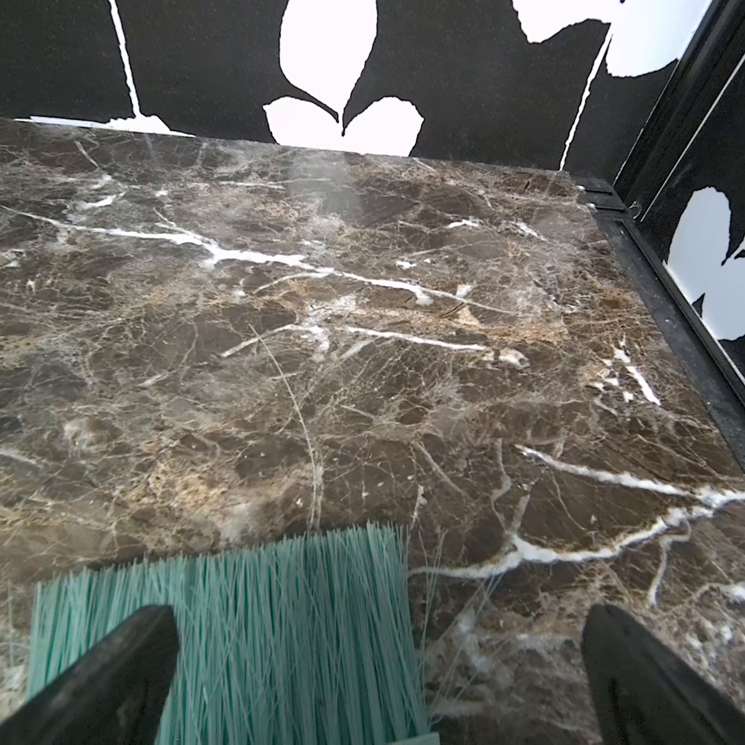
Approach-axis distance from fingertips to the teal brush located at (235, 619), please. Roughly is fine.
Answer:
4 centimetres
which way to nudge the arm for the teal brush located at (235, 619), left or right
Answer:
Left
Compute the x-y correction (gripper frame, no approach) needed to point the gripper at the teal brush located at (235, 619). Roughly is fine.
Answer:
Left: 5 centimetres and down: 5 centimetres
